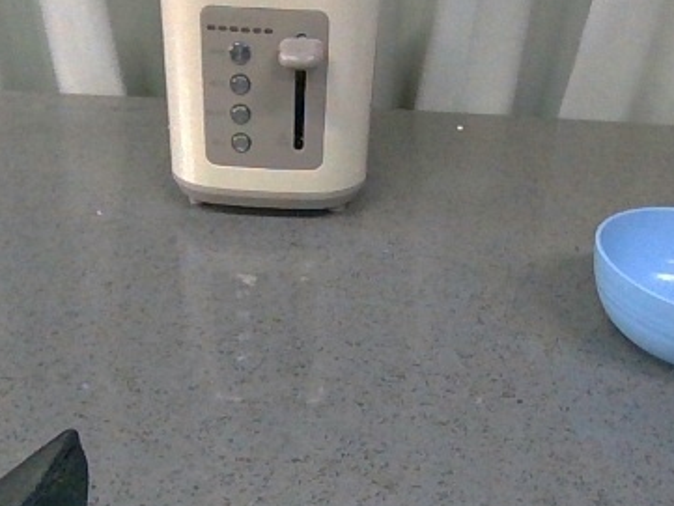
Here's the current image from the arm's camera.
the spot at <344, 488> depth from viewpoint = 13 inches.
the spot at <139, 303> depth from viewpoint = 18 inches.
the spot at <193, 210> depth from viewpoint = 23 inches.
the spot at <107, 295> depth from viewpoint = 18 inches.
the spot at <501, 206> depth from viewpoint = 24 inches.
